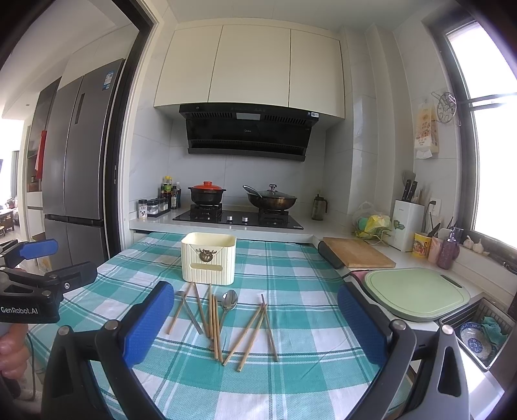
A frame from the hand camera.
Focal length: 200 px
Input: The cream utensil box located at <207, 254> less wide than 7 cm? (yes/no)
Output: no
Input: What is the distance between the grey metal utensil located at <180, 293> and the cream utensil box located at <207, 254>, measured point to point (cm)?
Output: around 13.7 cm
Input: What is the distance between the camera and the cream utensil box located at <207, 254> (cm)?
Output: around 54.6 cm
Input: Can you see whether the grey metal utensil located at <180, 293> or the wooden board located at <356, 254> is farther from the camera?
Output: the wooden board
